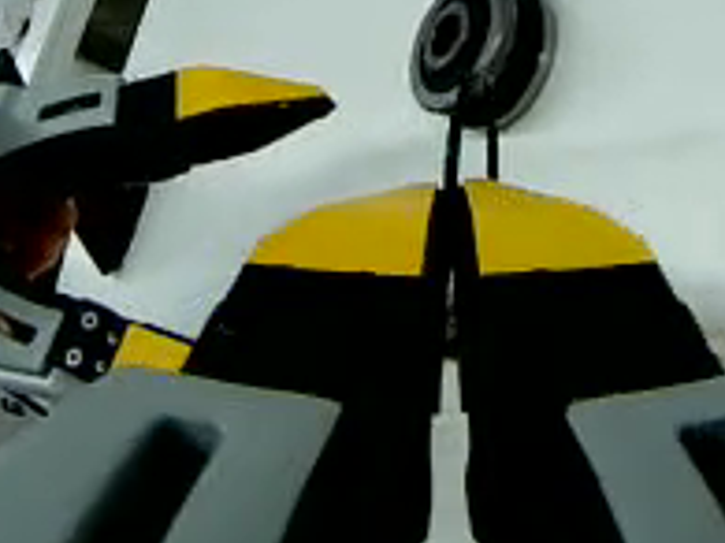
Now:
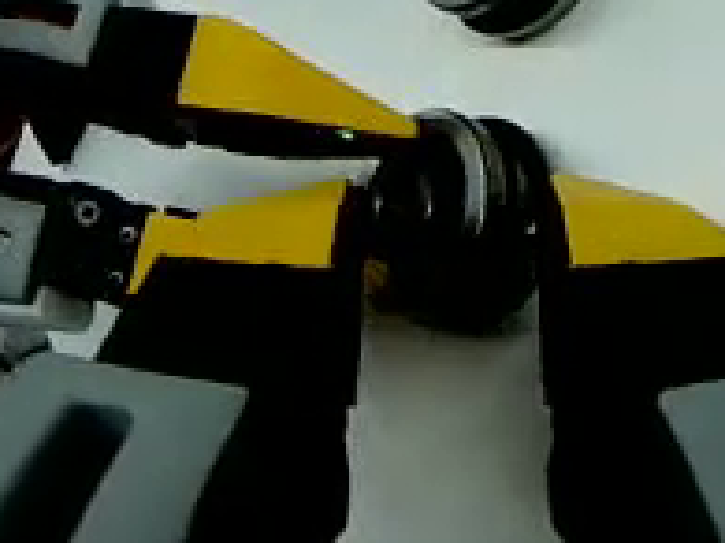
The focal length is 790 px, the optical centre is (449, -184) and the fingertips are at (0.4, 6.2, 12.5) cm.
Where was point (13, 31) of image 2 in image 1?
[59, 123]
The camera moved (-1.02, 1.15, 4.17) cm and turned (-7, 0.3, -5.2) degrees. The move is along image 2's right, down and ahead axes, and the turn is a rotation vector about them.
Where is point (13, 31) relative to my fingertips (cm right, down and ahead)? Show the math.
In image 1: (59, 123)
Lens distortion: too large to triangulate
Estimated depth ≈ 14.9 cm
Right of the camera ≈ -9.5 cm
Down from the camera ≈ 4.7 cm
From the fingertips = (right, down, depth) - fingertips = (-9.5, 4.7, 14.9) - (0.4, 6.2, 12.5) = (-9.9, -1.5, 2.4) cm
Would the fingertips close on that exact spot? no
